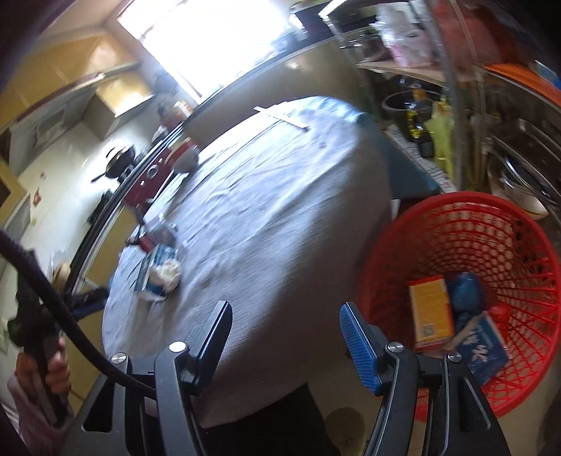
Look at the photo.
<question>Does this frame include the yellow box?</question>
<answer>yes</answer>
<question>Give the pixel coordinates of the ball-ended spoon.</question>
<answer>I can't see the ball-ended spoon here.</answer>
